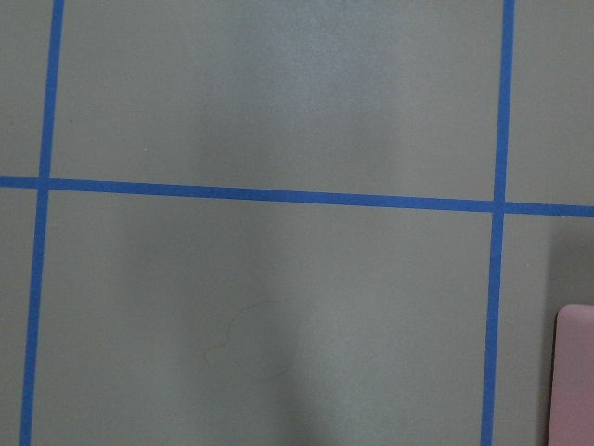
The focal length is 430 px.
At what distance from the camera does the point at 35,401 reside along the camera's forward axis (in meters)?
0.376

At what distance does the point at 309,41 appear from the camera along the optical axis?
379 millimetres

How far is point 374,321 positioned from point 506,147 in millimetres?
190

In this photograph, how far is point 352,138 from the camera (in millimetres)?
377

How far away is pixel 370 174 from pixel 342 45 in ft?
0.382

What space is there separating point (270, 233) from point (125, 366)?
171 millimetres

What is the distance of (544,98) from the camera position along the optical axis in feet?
1.228

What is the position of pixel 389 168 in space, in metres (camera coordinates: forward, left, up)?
(0.376, -0.080, 0.046)

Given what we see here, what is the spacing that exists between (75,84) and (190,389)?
288 millimetres

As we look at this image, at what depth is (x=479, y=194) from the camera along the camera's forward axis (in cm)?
37.4

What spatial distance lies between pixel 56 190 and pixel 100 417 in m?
0.203

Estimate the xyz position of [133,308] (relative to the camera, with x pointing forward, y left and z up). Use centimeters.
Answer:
(37.6, 14.4, -7.6)

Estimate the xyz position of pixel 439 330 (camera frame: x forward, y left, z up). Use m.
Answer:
(0.372, -0.123, -0.094)

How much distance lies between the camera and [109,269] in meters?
0.377

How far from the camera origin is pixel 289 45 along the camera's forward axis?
0.379 meters

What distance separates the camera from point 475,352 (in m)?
0.371

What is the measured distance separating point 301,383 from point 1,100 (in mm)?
365

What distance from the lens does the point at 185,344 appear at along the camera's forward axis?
37.4cm
